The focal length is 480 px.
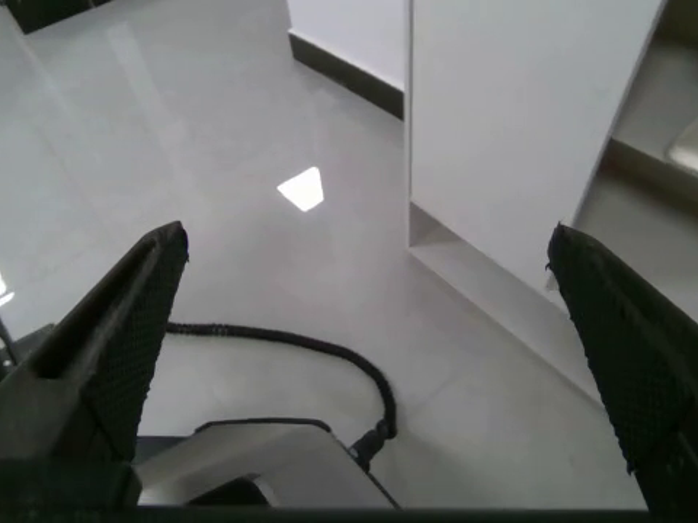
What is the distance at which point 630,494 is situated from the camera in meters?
0.627

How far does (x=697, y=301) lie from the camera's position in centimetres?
62.2

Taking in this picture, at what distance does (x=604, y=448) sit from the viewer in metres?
0.665

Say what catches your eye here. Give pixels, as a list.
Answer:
- black cable [311, 345]

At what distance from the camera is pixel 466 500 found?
655mm

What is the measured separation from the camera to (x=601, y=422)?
0.684m

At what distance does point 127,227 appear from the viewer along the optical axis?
40.45 inches
